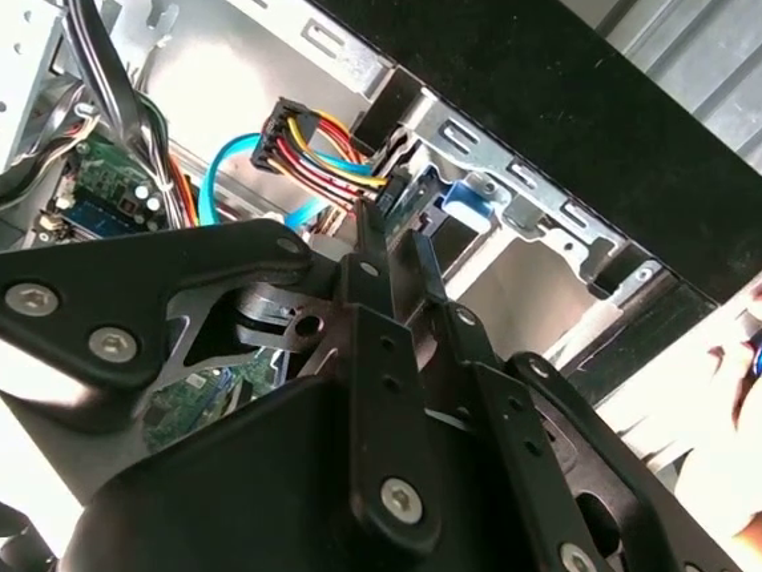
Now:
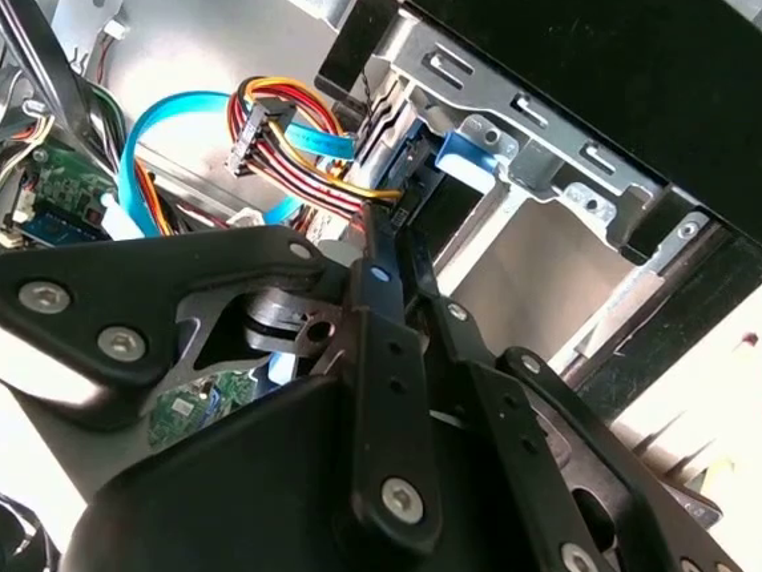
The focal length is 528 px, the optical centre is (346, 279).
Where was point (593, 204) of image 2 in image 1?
[570, 246]
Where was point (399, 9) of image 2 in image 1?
[422, 89]
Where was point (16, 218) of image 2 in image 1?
[59, 205]
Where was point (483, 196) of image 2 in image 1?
[480, 234]
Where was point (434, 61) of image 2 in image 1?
[447, 131]
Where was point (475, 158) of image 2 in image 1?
[475, 204]
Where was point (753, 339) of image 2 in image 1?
[719, 353]
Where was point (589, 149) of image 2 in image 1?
[568, 206]
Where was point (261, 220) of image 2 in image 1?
[282, 222]
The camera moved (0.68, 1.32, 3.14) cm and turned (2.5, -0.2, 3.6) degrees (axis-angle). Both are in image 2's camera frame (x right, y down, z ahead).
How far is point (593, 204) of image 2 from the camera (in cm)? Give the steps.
Same point in image 1: (570, 246)
Lens distortion: small
Without the rotation = (570, 246) rotated by (-2.5, 0.2, -3.6) degrees = (570, 255)
Parallax in y = 255 − 204 = 51 px
Pixels from centre = 255 − 279 = -24 px
Depth = (focal length × move down − pixels from centre × move ahead) ÷ parallax = (528 × 1.32 − (-24) × 3.14) ÷ 51 = (696.96 − (-75.36)) ÷ 51 = 772.32 ÷ 51 = 15.1 cm
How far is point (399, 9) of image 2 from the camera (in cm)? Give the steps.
Same point in image 1: (422, 89)
Lens distortion: small
Without the rotation = (422, 89) rotated by (-2.5, 0.2, -3.6) degrees = (412, 110)
Parallax in y = 110 − 9 = 101 px
Pixels from centre = 110 − 279 = -169 px
Depth = (focal length × move down − pixels from centre × move ahead) ÷ parallax = (528 × 1.32 − (-169) × 3.14) ÷ 101 = (696.96 − (-530.66)) ÷ 101 = 1227.62 ÷ 101 = 12.2 cm
